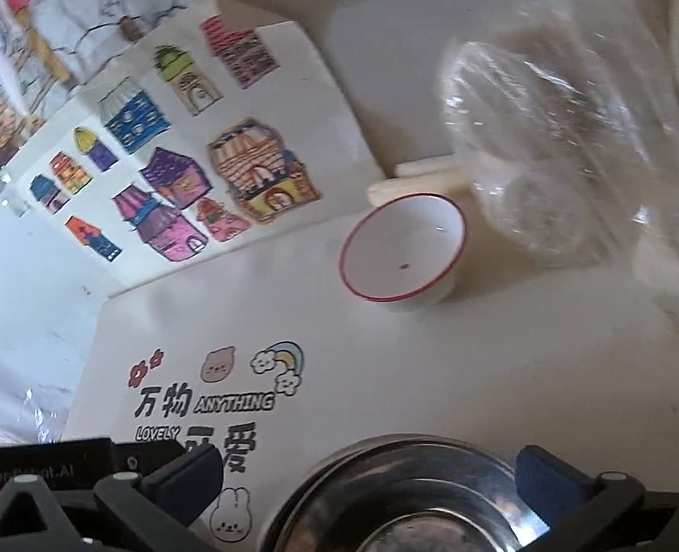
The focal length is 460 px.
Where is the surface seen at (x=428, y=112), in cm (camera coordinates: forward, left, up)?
(32.0, -6.4, 12.2)

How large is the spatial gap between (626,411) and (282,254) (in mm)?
314

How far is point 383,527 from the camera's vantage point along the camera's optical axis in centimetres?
21.0

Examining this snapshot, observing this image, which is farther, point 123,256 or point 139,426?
point 123,256

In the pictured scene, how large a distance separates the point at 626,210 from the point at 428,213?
0.145m

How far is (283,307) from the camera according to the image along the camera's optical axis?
375 millimetres

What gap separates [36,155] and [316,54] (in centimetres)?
30.7

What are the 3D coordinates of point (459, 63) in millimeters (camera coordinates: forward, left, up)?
(198, -55, 104)

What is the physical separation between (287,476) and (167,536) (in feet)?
0.762

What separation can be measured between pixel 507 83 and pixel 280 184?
0.803ft

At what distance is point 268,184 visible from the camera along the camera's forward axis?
39.7 cm

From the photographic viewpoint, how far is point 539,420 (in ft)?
0.703

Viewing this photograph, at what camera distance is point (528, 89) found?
7.09 inches

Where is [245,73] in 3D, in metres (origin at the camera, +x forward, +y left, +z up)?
(0.314, 0.071, 0.152)

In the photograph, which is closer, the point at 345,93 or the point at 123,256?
the point at 345,93

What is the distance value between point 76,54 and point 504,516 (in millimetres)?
428

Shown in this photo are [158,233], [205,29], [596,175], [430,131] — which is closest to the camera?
[596,175]

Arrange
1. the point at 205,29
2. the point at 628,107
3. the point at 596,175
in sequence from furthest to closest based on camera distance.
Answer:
the point at 205,29 → the point at 596,175 → the point at 628,107

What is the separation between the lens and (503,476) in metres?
0.176

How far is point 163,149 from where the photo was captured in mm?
376

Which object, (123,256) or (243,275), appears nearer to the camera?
(243,275)

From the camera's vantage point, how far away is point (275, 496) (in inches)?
10.71

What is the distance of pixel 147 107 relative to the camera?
0.343m
